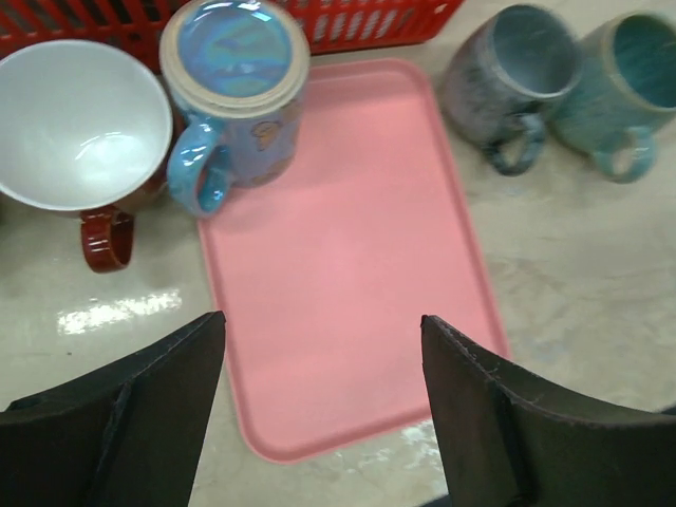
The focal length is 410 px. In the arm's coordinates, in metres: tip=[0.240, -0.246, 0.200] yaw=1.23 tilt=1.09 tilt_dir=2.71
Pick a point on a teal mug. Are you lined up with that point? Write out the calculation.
Teal mug: at (623, 99)
Spot straight below the gripper: (293, 342)
Error right in the picture ≈ 0.247 m
Error up in the picture ≈ 0.183 m
Picture right, in the arm's axes = (cos(yaw), sin(yaw)) = (cos(1.23), sin(1.23)) = (0.334, 0.942)
Picture up, in the arm's axes = (-sin(yaw), cos(yaw)) = (-0.942, 0.334)
Move = error right × picture right + error up × picture up = 0.247 × (0.334, 0.942) + 0.183 × (-0.942, 0.334) = (-0.090, 0.294) m
New position = tip + move = (0.240, -0.246) + (-0.090, 0.294) = (0.150, 0.048) m
Length of the move = √((-0.090)² + 0.294²) = 0.307 m
Lined up (within 0.02 m)? 0.307 ≥ 0.02, so no
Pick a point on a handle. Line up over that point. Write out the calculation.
Handle: at (639, 134)
Spot straight below the gripper: (293, 342)
Error right in the picture ≈ 0.269 m
Error up in the picture ≈ 0.162 m
Picture right, in the arm's axes = (cos(yaw), sin(yaw)) = (cos(1.23), sin(1.23)) = (0.334, 0.942)
Picture up, in the arm's axes = (-sin(yaw), cos(yaw)) = (-0.942, 0.334)
Move = error right × picture right + error up × picture up = 0.269 × (0.334, 0.942) + 0.162 × (-0.942, 0.334) = (-0.063, 0.308) m
New position = tip + move = (0.240, -0.246) + (-0.063, 0.308) = (0.177, 0.062) m
Length of the move = √((-0.063)² + 0.308²) = 0.314 m
Lined up to begin with (within 0.02 m)? 0.314 ≥ 0.02, so no
